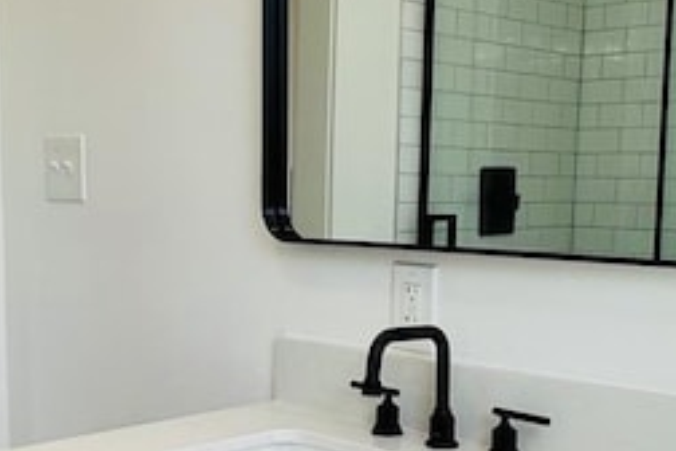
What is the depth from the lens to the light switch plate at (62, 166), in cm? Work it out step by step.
Opposite edges: (63, 136), (65, 205)
True size parallel to the image plane ≈ 13.7 cm
Size in the image = √((65 − 63)² + (205 − 136)²) = 69 px
Focal length ≈ 1170 px
Distance from the camera = focal length × true size / size in the image = 1170 × 13.7 / 69 = 232.3 cm
